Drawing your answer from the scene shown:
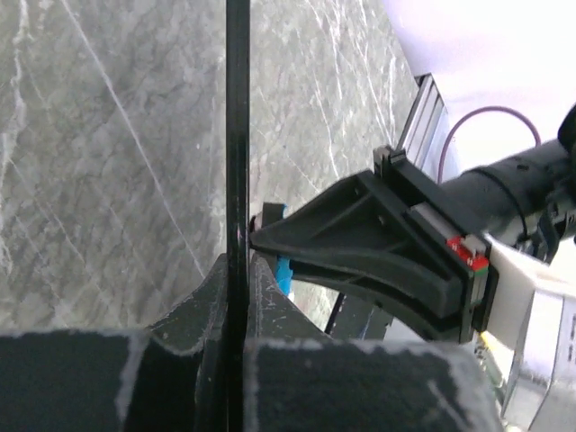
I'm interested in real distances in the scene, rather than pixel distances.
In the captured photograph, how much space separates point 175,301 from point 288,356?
0.29 meters

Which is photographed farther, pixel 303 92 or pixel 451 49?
pixel 451 49

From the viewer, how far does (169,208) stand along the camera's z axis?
29.6 centimetres

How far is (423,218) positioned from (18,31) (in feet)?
0.83

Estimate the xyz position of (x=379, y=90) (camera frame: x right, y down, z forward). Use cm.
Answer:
(12.6, -17.5, 54.9)

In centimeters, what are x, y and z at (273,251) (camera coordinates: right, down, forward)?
(-0.9, 2.1, 23.4)

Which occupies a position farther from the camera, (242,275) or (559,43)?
(559,43)

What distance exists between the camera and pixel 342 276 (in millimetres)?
229

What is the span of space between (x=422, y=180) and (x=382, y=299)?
6.9 centimetres

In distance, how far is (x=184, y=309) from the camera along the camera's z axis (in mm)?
90

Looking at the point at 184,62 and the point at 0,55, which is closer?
the point at 0,55

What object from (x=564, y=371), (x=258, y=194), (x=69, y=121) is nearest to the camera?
(x=564, y=371)

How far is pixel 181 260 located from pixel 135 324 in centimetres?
5.9

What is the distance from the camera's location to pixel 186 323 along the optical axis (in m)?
0.08

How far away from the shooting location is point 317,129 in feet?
1.44

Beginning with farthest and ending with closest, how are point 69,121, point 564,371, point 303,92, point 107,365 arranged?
point 303,92 → point 69,121 → point 564,371 → point 107,365

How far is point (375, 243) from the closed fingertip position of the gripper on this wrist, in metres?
0.09

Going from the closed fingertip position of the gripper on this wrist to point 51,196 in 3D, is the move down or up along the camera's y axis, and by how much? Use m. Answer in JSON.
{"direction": "up", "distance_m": 0.030}

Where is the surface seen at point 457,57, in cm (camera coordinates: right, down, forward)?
(27.2, -25.5, 64.0)

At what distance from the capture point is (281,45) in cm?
39.5

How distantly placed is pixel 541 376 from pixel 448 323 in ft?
0.21

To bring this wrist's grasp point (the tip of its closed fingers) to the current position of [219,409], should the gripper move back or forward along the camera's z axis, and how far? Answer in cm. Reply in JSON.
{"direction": "back", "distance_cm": 8.5}

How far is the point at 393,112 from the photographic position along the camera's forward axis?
1.904 ft

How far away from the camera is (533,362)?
13.8cm

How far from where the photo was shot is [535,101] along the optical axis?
2.120 ft

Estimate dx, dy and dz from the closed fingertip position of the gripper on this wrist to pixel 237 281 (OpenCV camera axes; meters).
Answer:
(0.001, 0.000, -0.041)

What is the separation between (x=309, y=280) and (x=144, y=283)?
12.5 cm
